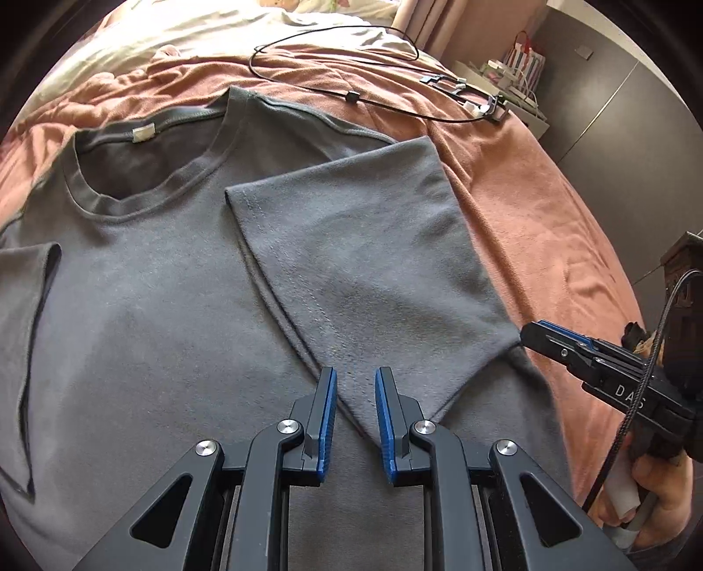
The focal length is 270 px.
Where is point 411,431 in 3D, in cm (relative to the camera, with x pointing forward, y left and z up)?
(7.6, -1.8, -3.9)

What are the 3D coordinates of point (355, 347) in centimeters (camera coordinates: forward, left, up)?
(15.1, -0.1, -2.4)

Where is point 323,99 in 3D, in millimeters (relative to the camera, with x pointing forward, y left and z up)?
(225, 32, 217)

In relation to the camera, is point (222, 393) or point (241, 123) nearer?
point (222, 393)

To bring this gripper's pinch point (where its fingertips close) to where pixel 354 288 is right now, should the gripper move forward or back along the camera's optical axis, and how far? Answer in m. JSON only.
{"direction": "forward", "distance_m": 0.033}

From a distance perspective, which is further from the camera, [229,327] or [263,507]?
[229,327]

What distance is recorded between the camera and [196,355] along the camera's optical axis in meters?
0.129

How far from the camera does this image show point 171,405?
0.113m

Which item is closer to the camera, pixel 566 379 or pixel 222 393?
pixel 222 393

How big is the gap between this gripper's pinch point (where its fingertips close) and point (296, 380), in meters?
0.031

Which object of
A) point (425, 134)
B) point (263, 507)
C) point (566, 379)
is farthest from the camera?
point (425, 134)

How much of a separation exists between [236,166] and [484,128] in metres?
0.317

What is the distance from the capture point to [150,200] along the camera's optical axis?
155 millimetres

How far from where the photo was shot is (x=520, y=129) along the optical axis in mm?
298

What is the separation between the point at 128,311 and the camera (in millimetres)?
125

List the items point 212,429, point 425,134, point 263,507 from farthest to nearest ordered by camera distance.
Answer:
point 425,134 > point 212,429 > point 263,507

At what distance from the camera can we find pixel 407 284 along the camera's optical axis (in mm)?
172

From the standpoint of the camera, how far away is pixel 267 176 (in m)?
0.190

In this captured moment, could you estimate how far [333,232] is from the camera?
0.180m

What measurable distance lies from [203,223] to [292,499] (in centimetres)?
18.1

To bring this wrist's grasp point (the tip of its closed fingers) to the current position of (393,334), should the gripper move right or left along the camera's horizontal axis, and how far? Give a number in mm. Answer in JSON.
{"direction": "right", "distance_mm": 24}

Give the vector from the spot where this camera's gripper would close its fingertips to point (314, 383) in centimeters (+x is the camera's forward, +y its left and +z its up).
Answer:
(1.0, 2.1, -0.8)

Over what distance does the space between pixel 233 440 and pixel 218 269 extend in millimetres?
102

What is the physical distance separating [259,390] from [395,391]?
0.240 ft

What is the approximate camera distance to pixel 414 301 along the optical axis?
16.7 centimetres

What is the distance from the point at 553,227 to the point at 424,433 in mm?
351

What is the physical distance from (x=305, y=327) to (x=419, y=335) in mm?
68
